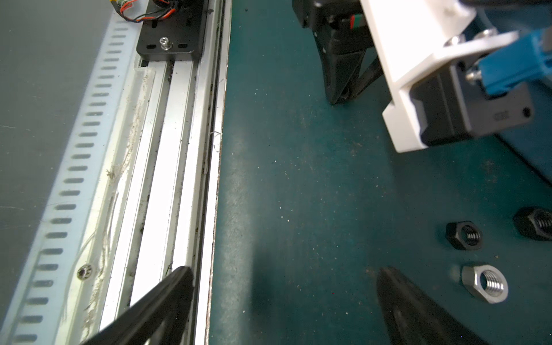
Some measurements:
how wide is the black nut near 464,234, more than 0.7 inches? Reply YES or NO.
YES.
